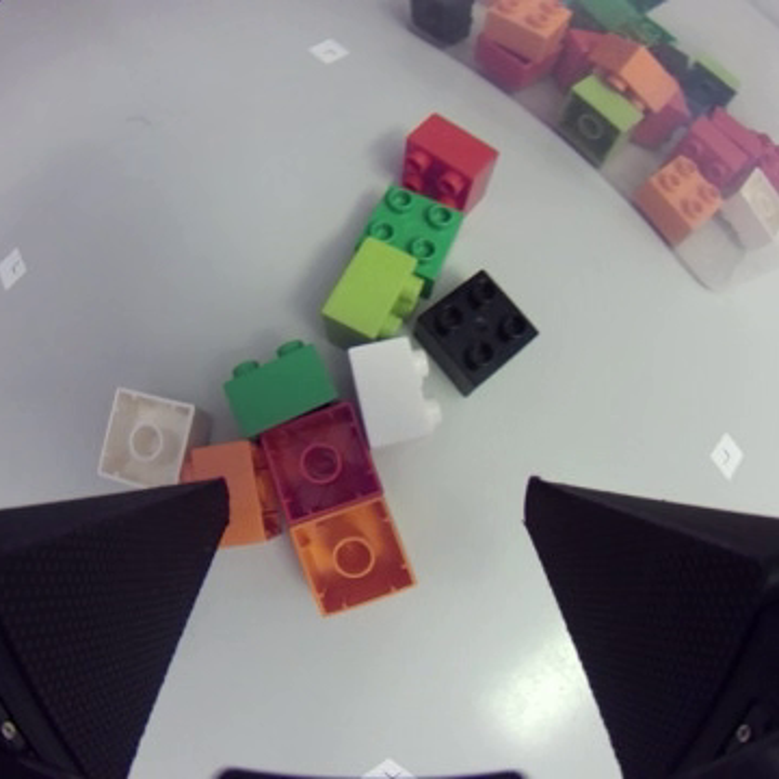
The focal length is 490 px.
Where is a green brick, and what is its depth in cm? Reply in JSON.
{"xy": [275, 390], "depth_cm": 14.7}
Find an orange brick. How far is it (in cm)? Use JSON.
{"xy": [674, 197], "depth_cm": 17.7}
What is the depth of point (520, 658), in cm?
15.6
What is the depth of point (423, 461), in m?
0.174
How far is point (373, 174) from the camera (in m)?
0.205
